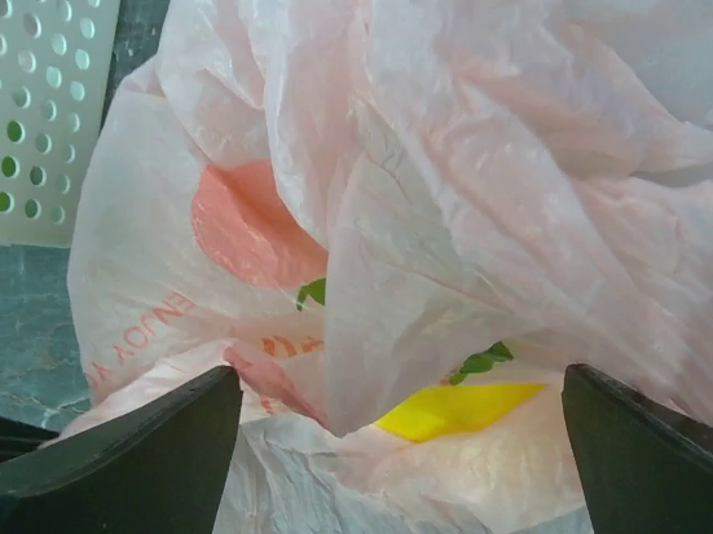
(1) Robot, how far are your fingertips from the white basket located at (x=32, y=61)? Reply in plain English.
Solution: I estimate 8.5 inches.
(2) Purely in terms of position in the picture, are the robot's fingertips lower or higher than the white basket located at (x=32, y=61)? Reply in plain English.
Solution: In the picture, the robot's fingertips appear lower than the white basket located at (x=32, y=61).
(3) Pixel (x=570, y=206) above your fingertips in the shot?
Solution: Yes.
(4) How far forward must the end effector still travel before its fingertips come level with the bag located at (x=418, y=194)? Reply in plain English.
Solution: 0.7 inches more.
